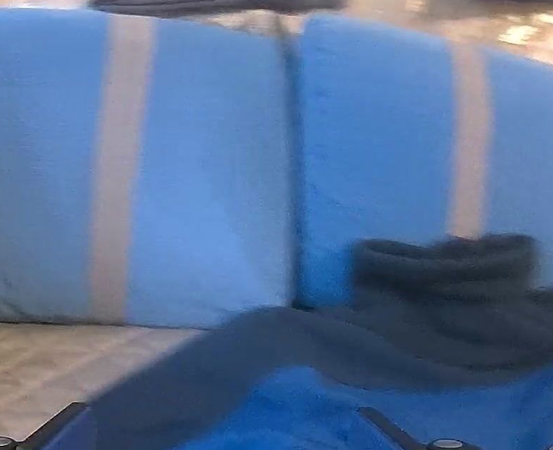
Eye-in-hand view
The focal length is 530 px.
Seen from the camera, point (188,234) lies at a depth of 0.537 metres.
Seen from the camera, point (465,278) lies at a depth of 0.545 metres.
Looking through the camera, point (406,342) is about 0.521 metres away.
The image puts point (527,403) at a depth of 0.489 metres.
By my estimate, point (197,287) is 0.551 metres from the camera.
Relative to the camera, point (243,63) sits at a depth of 0.562 metres.
